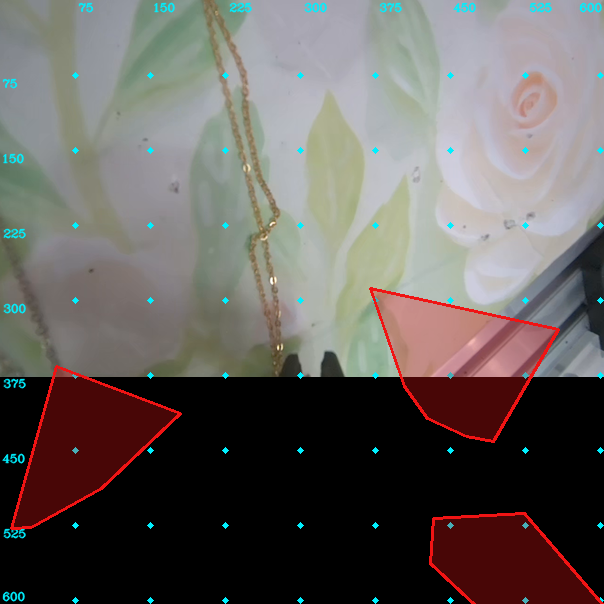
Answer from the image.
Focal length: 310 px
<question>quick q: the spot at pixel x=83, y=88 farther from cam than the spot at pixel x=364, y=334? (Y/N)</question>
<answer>N</answer>
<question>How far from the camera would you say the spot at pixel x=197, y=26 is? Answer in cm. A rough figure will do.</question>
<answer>around 9 cm</answer>
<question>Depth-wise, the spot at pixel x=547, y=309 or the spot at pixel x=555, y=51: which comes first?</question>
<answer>the spot at pixel x=555, y=51</answer>
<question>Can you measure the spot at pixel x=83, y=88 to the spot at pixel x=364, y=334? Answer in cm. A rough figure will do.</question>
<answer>around 11 cm</answer>
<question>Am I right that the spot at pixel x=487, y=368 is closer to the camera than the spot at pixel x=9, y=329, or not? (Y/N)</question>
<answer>N</answer>
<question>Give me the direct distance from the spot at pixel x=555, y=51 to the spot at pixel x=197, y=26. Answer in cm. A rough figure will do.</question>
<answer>around 16 cm</answer>
